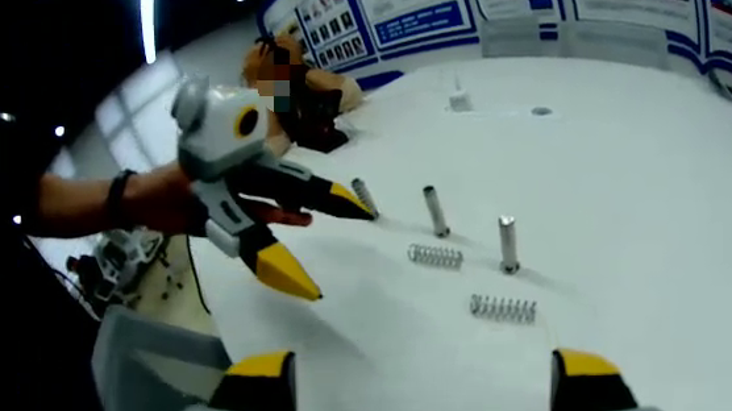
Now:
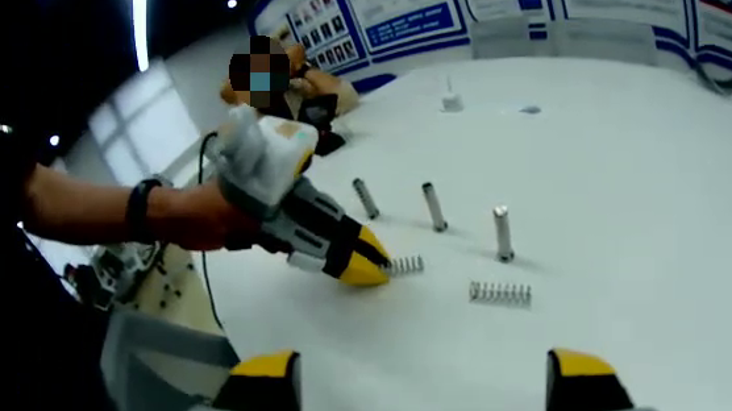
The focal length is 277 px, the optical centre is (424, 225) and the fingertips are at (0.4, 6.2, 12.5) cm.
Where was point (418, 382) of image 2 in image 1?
[416, 392]
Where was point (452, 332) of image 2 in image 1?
[450, 346]
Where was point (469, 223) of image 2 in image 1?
[472, 230]
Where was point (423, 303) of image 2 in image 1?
[422, 313]
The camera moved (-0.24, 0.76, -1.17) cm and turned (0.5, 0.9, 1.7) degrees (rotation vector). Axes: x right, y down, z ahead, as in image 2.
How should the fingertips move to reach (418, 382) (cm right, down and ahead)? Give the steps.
Match in image 1: (416, 392)
Lens distortion: too large to triangulate
Depth by eye ≈ 18.6 cm
Right of the camera ≈ -0.5 cm
Down from the camera ≈ 12.0 cm
Offset = (right, down, depth) - fingertips = (-0.5, 12.0, 18.6) - (0.4, 6.2, 12.5) = (-0.9, 5.8, 6.1) cm
Would closing now pinch that exact spot? no
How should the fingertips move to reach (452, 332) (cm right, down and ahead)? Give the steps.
Match in image 1: (450, 346)
Lens distortion: too large to triangulate
Depth by eye ≈ 21.1 cm
Right of the camera ≈ 2.2 cm
Down from the camera ≈ 8.7 cm
Offset = (right, down, depth) - fingertips = (2.2, 8.7, 21.1) - (0.4, 6.2, 12.5) = (1.8, 2.5, 8.6) cm
Would closing now pinch that exact spot? no
